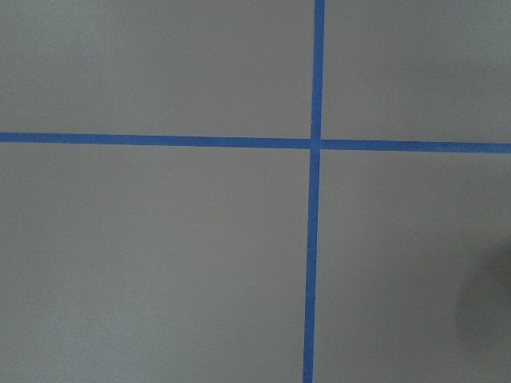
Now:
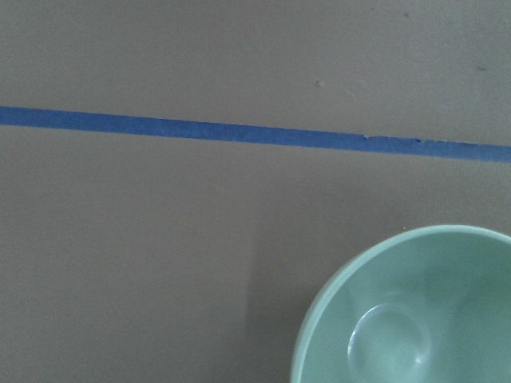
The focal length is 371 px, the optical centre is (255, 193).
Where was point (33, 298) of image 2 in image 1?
[374, 240]
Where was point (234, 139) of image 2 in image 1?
[479, 151]
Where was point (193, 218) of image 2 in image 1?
[456, 197]
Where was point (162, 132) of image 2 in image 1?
[437, 150]
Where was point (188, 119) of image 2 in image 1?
[451, 141]
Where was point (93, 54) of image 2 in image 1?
[396, 106]
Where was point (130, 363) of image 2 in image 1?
[425, 272]
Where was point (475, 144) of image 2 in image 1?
out of view
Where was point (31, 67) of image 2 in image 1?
[363, 116]
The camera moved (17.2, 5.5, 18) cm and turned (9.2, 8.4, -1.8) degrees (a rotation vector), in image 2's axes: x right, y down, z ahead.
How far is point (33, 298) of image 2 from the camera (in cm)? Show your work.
In image 1: (374, 240)
Lens distortion: small
Corrected for the turn = (374, 240) rotated by (-9.2, -8.4, 1.8) degrees = (317, 303)
Shift in x = 317 - 33 = 284 px
Pixels from centre = 317 - 255 = 62 px
Depth = (focal length * move right - pixels from centre * move ahead) / shift = (371 * 17.2 - 62 * 18) / 284 = (6381.2 - 1116) / 284 = 5265.2 / 284 = 18.5 cm
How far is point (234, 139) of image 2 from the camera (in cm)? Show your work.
In image 1: (479, 151)
Lens distortion: small
Corrected for the turn = (479, 151) rotated by (-9.2, -8.4, 1.8) degrees = (410, 217)
Shift in x = 410 - 234 = 176 px
Pixels from centre = 410 - 255 = 155 px
Depth = (focal length * move right - pixels from centre * move ahead) / shift = (371 * 17.2 - 155 * 18) / 176 = (6381.2 - 2790) / 176 = 3591.2 / 176 = 20.4 cm
